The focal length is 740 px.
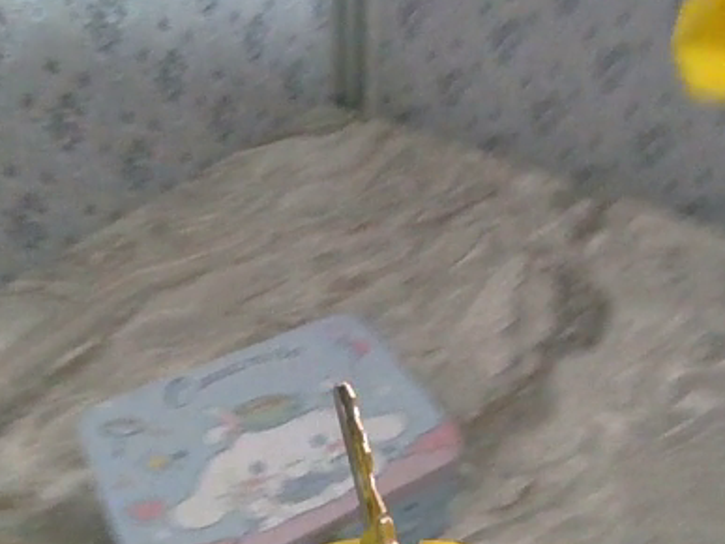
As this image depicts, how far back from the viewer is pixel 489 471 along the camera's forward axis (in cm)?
45.5

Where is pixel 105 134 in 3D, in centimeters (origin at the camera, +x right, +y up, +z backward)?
(-22.1, 11.8, -64.8)

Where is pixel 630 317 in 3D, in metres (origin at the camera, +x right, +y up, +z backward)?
(0.213, -0.037, -0.575)

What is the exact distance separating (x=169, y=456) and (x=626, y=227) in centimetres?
47.9

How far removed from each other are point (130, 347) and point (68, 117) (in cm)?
20.5

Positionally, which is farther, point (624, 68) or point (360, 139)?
point (360, 139)

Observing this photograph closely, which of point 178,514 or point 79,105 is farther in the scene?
point 79,105

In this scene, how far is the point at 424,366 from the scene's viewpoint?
20.86 inches

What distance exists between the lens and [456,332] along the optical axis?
55.9 cm

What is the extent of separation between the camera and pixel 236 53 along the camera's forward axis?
2.461 ft

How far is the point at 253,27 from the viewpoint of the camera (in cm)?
75.6

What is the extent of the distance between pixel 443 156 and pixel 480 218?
11.9 centimetres

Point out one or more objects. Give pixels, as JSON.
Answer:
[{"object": "thin brass key", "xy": [375, 511]}]

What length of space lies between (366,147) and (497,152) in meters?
0.16

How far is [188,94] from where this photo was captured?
71.3 centimetres

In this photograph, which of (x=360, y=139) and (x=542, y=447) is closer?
(x=542, y=447)

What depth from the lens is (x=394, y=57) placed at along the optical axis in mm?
870

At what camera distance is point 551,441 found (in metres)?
0.47
